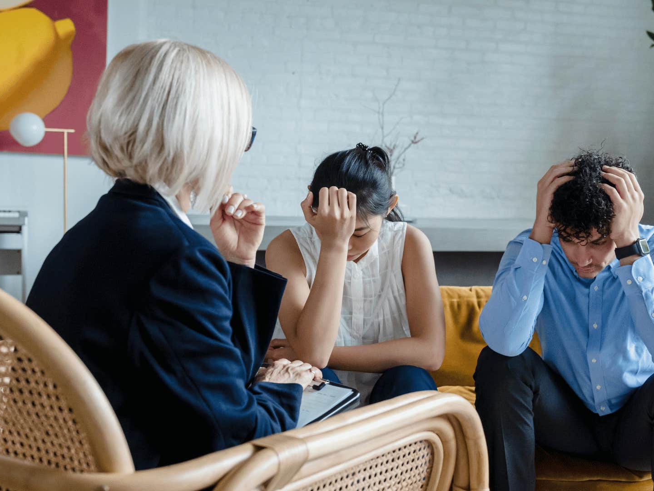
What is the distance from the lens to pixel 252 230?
1.27 meters

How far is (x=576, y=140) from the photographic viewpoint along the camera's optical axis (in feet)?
17.5

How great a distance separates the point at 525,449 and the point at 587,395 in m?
0.23

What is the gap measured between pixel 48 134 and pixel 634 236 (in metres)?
3.76

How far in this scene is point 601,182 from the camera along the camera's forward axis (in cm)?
157

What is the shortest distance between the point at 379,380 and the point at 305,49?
357cm

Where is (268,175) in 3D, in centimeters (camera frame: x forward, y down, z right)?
(494, -50, -42)

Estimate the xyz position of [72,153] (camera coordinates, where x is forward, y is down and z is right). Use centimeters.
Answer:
(441, -58, -159)

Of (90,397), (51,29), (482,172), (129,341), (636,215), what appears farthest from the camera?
(482,172)

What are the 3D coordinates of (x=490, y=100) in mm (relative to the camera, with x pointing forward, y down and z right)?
(5186, -1111, 1250)

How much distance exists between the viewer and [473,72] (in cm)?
515

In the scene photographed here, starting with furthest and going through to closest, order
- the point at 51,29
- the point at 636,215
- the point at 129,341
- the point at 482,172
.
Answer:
the point at 482,172, the point at 51,29, the point at 636,215, the point at 129,341

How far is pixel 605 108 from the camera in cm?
533

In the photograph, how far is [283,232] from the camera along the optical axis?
1.97m

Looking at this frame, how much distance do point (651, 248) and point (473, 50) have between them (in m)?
3.71

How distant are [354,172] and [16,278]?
3310 millimetres

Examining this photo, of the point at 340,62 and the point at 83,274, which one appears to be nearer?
the point at 83,274

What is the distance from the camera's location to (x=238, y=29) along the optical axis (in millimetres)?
4786

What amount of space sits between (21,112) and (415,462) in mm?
4021

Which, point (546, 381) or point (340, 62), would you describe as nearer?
point (546, 381)

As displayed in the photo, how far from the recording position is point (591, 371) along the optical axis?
1.65 meters

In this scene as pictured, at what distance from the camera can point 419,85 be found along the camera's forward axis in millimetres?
5085
